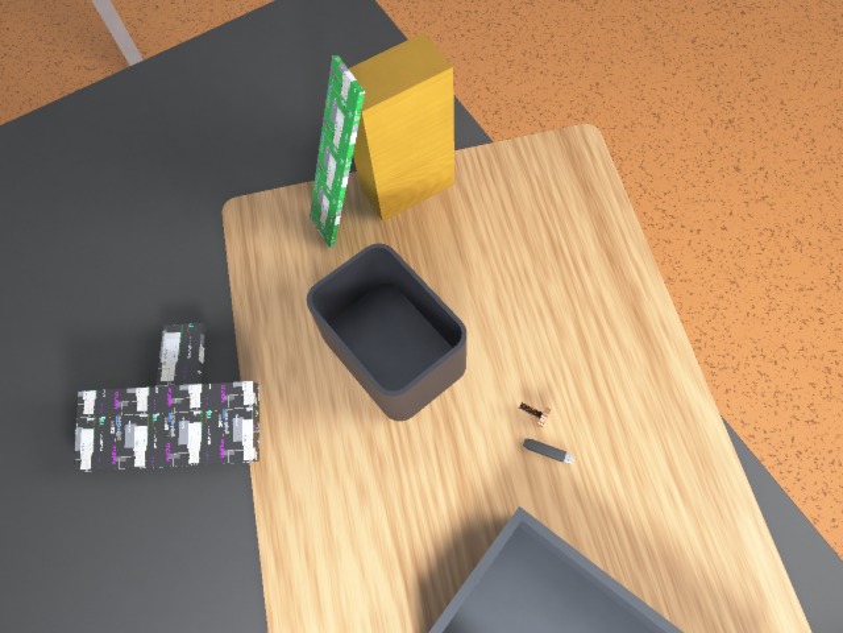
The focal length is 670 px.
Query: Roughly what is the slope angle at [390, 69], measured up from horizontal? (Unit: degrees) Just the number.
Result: 0
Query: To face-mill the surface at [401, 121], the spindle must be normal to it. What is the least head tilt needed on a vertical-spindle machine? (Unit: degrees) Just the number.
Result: 90
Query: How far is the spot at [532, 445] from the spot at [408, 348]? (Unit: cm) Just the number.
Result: 15
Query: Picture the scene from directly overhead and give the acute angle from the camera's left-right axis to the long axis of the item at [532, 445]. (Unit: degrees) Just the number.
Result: 22
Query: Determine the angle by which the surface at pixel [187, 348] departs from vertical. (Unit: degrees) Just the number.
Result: 90
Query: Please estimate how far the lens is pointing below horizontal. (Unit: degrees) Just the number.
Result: 65
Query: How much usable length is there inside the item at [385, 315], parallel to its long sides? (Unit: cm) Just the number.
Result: 13
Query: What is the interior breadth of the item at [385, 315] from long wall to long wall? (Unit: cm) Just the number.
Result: 9
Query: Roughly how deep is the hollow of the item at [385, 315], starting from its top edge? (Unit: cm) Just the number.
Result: 7
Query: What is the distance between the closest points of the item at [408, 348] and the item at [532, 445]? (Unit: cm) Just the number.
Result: 9
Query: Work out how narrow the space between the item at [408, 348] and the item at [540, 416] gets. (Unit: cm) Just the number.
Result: 6
